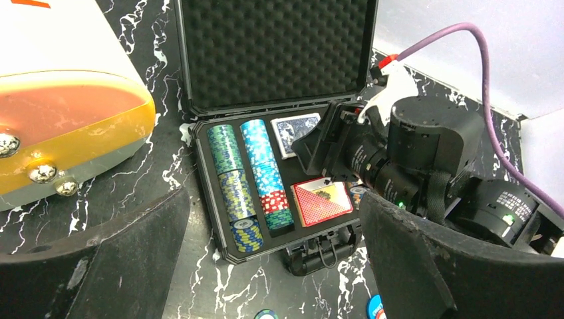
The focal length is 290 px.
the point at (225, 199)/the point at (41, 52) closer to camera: The point at (41, 52)
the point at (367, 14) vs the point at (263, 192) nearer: The point at (263, 192)
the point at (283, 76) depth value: 0.474 m
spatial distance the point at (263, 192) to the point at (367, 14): 0.356 m
